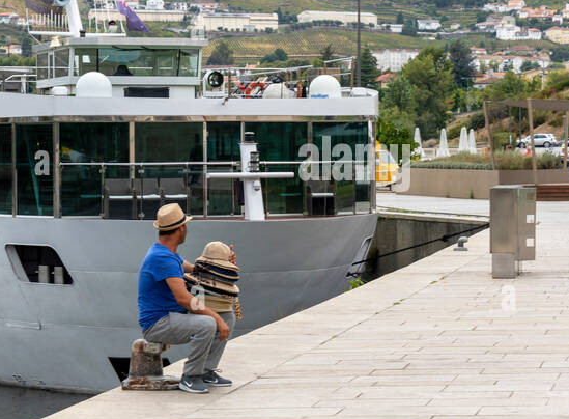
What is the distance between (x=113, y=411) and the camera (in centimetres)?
827

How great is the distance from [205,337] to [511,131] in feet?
128

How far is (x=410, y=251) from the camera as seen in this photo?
32.3 metres

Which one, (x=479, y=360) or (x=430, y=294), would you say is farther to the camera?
(x=430, y=294)

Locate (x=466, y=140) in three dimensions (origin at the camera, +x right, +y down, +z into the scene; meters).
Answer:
(7.85, -2.97, 57.65)

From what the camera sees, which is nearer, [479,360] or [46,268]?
[479,360]

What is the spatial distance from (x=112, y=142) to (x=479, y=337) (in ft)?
31.3

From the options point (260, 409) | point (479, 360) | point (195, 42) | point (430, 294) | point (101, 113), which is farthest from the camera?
point (195, 42)

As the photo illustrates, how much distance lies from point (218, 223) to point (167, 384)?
10313 mm

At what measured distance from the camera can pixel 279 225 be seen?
19608mm

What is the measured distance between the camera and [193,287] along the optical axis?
11947mm

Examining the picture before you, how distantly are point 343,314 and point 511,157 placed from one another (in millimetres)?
32124

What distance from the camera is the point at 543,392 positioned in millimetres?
8509

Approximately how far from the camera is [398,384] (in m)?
8.94

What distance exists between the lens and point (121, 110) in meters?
19.6

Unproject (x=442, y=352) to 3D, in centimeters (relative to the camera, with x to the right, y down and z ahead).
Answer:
(123, 111, 1043)

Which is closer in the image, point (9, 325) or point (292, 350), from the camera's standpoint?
point (292, 350)

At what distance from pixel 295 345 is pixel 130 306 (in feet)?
28.4

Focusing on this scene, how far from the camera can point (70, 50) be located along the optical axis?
23.2 meters

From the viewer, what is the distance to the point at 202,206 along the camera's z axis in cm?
1957

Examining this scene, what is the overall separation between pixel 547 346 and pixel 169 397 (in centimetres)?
337

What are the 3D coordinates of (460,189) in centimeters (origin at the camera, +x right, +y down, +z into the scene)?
(609, -70, 4628)

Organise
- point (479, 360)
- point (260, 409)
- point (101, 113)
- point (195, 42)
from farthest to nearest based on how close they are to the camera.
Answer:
point (195, 42), point (101, 113), point (479, 360), point (260, 409)
